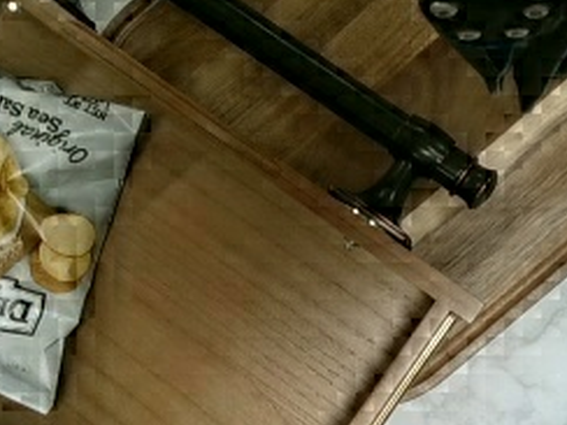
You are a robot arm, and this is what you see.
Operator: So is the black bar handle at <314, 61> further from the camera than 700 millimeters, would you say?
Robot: nope
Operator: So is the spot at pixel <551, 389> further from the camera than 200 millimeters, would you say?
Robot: yep
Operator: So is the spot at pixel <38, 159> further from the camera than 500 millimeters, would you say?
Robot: nope
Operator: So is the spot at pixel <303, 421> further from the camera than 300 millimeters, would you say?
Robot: yep
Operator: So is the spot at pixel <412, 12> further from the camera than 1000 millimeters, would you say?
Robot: nope
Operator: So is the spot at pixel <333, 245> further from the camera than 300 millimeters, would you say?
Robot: yep
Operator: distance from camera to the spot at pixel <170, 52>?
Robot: approximately 474 millimeters
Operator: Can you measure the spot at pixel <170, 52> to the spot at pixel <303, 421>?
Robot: approximately 246 millimeters
